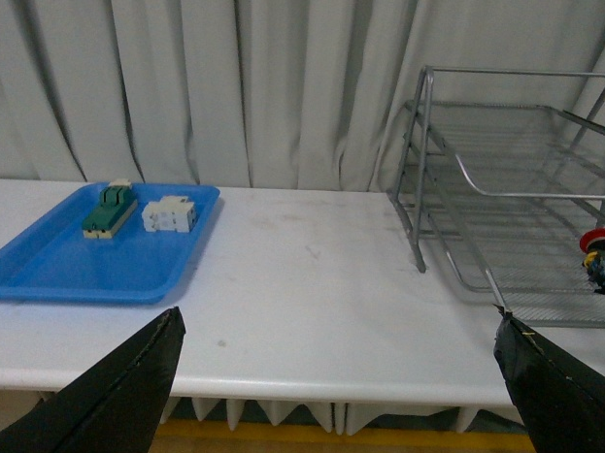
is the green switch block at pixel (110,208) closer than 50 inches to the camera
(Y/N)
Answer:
Y.
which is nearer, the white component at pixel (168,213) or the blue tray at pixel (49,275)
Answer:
The blue tray.
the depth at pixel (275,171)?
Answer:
About 77.7 centimetres.
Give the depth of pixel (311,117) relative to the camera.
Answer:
About 69.9 centimetres.
